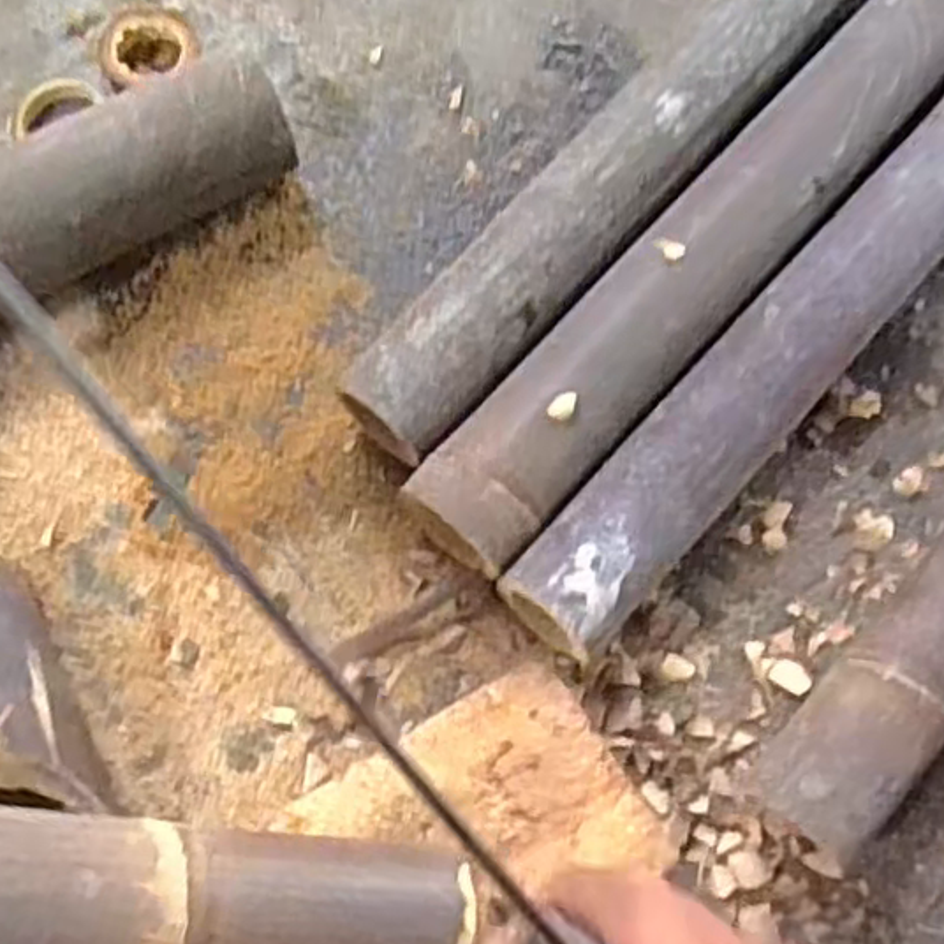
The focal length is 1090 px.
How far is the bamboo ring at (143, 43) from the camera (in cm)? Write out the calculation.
Edges: (99, 60), (191, 26)
Real size: about 6.0 cm
Size in pixels = sqrt((191 - 99)^2 + (60 - 26)^2) = 98 px
Distance from the camera = focal length * real size / size in pixels = 1090 * 6.0 / 98 = 66.7 cm
